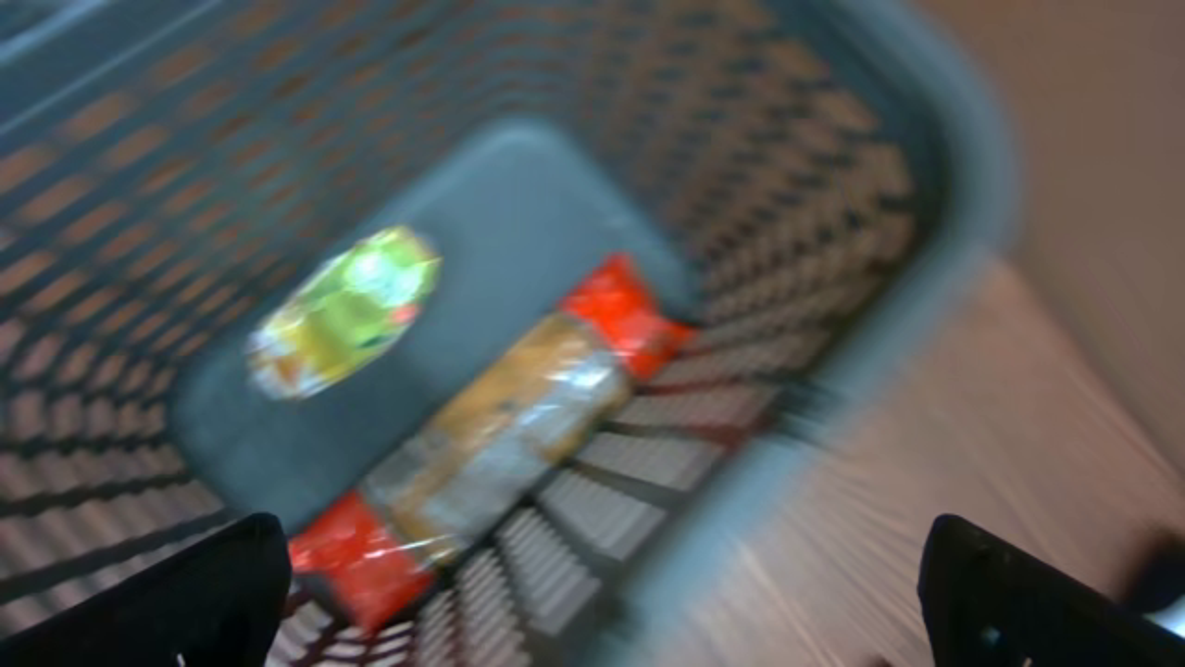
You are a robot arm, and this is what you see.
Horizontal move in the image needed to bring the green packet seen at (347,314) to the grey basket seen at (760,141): right.
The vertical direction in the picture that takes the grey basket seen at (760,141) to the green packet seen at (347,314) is down.
